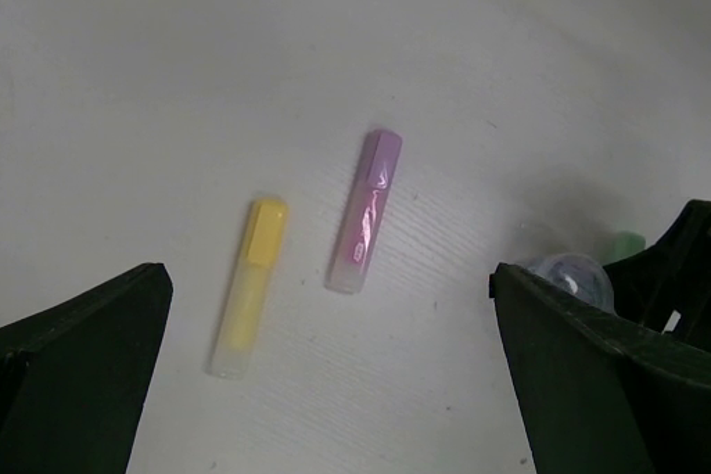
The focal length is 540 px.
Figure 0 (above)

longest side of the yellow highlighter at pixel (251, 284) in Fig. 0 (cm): 11.8
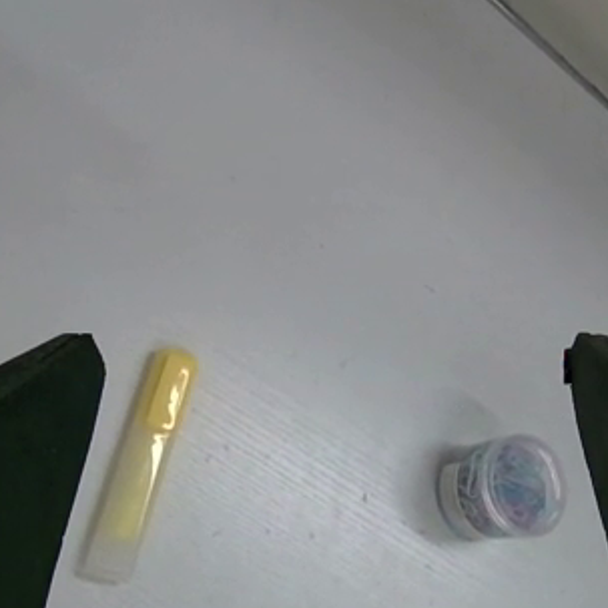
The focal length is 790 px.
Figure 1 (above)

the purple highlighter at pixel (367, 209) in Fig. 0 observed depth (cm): 37.6
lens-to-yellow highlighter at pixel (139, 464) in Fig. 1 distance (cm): 39.4
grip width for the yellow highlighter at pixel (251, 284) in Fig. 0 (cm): 2.4
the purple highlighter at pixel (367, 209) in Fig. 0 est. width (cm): 2.5
